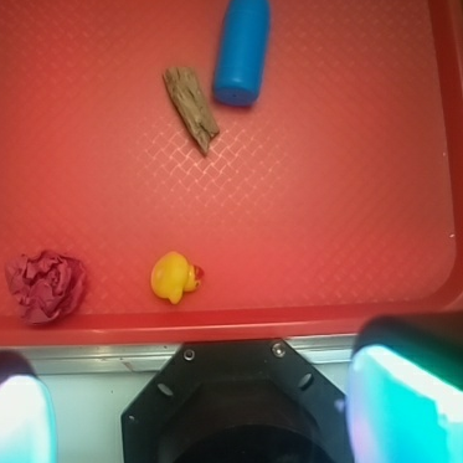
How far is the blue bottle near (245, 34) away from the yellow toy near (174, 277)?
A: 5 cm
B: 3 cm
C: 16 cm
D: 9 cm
C: 16 cm
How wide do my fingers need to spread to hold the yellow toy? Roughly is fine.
3 cm
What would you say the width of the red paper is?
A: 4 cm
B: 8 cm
A: 4 cm
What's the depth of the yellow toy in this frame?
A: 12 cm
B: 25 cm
B: 25 cm
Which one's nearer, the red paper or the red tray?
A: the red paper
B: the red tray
A: the red paper
